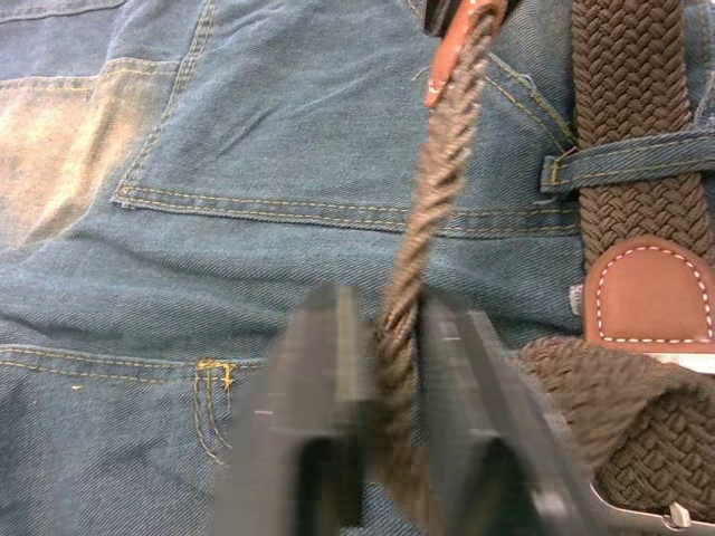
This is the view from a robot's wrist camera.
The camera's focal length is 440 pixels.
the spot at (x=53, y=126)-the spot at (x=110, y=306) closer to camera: spot at (x=110, y=306)
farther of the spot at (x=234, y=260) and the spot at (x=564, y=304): spot at (x=234, y=260)
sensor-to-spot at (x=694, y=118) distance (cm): 13.8
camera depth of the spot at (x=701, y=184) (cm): 13.0
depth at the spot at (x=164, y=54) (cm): 24.3
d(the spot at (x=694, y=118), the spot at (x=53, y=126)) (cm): 30.1
